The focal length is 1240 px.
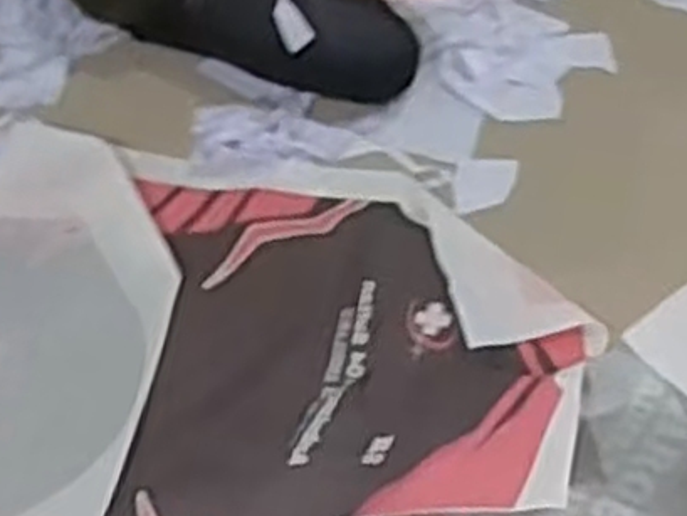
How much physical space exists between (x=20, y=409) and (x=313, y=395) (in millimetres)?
350

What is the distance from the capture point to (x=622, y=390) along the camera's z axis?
1311mm

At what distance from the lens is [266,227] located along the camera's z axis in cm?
167.0

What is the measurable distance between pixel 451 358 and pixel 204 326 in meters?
0.313

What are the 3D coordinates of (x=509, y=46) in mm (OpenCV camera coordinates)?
(236, -301, 1734)

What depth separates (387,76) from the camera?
1722mm

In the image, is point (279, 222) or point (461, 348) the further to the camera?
point (279, 222)

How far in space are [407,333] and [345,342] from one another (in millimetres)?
79

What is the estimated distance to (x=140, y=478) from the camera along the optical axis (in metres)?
1.505

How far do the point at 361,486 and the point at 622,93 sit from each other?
69.7 centimetres

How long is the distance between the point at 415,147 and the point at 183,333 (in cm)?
40.7

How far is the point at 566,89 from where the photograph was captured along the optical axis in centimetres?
170.7

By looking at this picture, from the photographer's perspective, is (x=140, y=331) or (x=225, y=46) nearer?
(x=140, y=331)

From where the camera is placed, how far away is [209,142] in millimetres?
1725

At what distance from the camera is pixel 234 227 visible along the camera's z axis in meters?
1.700

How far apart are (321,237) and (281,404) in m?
0.228

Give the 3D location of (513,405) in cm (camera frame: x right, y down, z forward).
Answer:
(18.5, 16.1, 134.5)

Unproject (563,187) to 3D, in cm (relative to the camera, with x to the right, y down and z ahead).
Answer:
(30.5, -9.8, 169.2)

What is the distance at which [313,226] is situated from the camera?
1.647 metres

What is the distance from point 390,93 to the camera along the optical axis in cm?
173.4
